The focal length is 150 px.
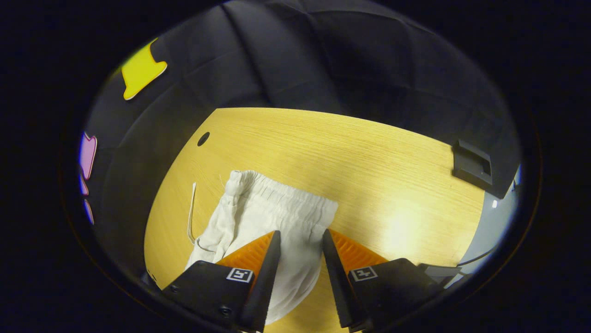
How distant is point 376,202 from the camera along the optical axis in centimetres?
14.2

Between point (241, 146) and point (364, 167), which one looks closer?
point (364, 167)

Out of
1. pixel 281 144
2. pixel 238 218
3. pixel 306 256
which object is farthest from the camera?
pixel 281 144

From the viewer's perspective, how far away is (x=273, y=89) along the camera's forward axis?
50.9cm

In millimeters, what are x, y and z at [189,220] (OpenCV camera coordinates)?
(-227, 122, 237)

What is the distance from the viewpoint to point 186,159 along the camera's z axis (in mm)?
371

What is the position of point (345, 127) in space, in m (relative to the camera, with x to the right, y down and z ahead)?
(0.078, -0.078, 0.219)

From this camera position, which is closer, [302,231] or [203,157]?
[302,231]

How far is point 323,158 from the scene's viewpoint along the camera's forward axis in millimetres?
202

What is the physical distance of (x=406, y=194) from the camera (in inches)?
5.09

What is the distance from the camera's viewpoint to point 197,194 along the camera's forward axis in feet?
0.895

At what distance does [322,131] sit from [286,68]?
1.309 ft

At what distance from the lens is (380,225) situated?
0.127 meters

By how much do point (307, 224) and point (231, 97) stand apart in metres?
0.560

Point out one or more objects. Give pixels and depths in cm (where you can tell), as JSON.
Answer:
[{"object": "thin drawstring", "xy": [191, 212], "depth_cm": 24.9}, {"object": "dark rectangular fitting", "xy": [472, 163]}]

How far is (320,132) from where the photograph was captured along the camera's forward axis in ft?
0.764

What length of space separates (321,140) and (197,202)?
11.18 inches

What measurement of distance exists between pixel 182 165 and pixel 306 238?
447 millimetres
